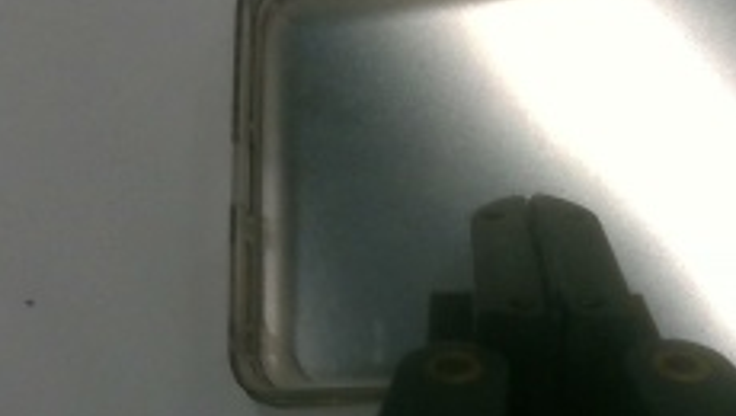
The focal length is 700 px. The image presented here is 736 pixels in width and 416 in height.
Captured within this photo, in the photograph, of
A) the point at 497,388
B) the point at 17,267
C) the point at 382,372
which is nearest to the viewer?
the point at 497,388

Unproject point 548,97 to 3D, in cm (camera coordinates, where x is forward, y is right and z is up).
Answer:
(12.4, 3.3, 2.0)

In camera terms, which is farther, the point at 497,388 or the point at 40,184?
the point at 40,184

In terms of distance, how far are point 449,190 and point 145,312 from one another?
6.0 centimetres

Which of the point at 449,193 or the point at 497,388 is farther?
the point at 449,193

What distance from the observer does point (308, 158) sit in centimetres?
13.2

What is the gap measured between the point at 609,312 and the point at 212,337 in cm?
8.0

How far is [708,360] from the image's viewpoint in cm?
6.7

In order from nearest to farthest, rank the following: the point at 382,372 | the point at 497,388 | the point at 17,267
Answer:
the point at 497,388 < the point at 382,372 < the point at 17,267

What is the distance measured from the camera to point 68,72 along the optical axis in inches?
5.81

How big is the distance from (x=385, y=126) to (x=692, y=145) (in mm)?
56

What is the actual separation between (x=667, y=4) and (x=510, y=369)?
8.3 cm

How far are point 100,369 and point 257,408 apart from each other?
1.20 inches

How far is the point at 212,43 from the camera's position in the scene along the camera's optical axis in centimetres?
14.2

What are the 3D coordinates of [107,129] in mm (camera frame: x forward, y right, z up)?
(143, -50, 15)

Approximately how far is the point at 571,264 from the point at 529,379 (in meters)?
0.01

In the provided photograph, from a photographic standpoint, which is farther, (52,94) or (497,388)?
(52,94)

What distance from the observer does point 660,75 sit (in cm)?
12.0

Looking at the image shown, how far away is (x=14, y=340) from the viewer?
0.457 feet

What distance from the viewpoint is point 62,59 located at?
0.15 metres

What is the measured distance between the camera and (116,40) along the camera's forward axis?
0.481 feet

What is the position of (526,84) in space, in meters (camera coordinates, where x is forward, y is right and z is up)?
(0.125, 0.029, 0.023)

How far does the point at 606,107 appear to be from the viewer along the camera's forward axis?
0.397 feet
